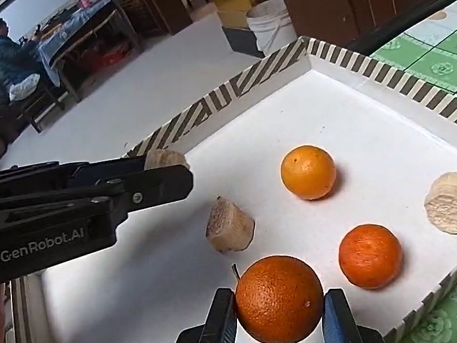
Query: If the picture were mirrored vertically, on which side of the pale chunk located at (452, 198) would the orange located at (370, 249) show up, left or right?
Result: left
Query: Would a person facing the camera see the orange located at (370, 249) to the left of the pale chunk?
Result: no
